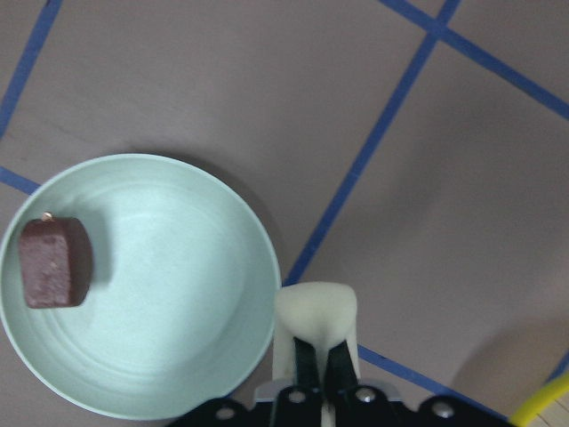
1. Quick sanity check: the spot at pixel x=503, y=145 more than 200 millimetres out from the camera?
Yes
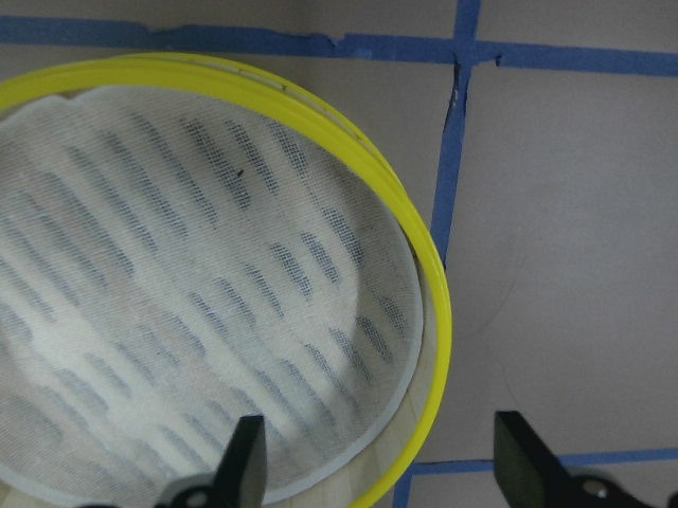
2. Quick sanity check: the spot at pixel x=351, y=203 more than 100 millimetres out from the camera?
Yes
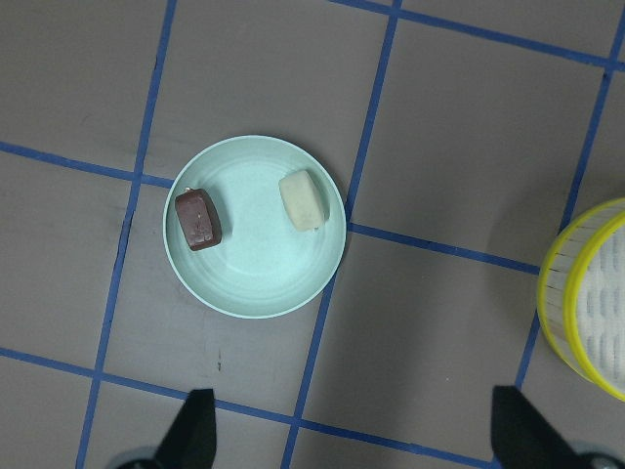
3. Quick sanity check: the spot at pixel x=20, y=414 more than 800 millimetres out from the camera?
No
